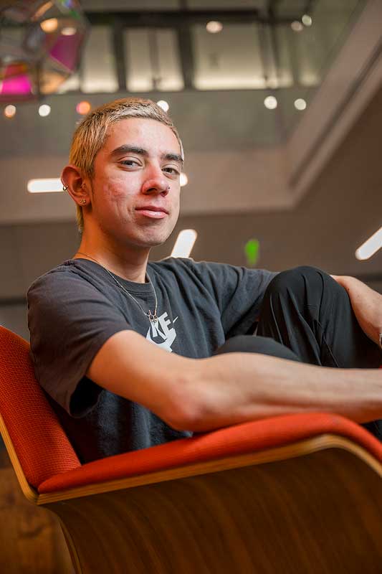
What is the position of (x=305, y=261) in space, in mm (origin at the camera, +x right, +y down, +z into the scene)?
(1176, -261, 6562)

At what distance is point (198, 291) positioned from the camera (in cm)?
142

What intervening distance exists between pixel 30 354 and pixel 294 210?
16.9 ft

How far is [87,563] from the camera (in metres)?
1.00

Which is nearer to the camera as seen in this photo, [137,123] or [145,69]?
[137,123]

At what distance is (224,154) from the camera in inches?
229

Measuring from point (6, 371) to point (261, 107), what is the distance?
5137mm

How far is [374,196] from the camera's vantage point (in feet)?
19.7

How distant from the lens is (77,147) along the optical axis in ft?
4.58

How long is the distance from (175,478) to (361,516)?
223mm

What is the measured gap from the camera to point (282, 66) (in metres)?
5.65

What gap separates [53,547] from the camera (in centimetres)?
222

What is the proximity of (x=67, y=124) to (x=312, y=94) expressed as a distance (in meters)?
2.11

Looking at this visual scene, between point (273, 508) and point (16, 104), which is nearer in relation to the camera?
point (273, 508)

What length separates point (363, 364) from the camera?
118 cm

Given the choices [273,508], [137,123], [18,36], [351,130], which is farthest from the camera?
[351,130]

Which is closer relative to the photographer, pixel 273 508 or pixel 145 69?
pixel 273 508

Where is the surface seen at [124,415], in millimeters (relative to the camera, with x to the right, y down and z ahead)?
(-113, 217, 1084)

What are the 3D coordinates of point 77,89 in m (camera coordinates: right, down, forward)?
(-0.98, -1.70, 5.52)

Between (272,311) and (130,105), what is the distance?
556mm

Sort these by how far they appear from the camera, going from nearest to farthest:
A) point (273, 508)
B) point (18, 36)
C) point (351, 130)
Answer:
point (273, 508) → point (18, 36) → point (351, 130)

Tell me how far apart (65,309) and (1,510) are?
5.82 feet

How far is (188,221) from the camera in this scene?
233 inches
